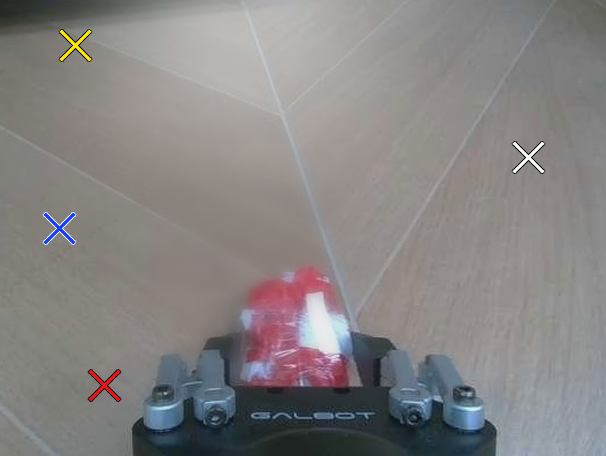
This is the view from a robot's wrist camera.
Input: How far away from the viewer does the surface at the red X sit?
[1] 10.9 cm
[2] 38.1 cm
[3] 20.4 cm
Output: [3]
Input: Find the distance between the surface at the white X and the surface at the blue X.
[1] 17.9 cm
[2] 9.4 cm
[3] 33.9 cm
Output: [3]
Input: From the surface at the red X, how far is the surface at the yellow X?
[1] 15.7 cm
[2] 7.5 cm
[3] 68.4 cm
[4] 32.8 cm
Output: [4]
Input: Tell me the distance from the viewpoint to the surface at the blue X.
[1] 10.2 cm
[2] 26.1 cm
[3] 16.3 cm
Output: [2]
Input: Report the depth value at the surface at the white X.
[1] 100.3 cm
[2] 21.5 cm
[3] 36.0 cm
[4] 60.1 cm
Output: [3]
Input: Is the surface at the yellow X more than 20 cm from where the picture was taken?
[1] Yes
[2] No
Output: [1]
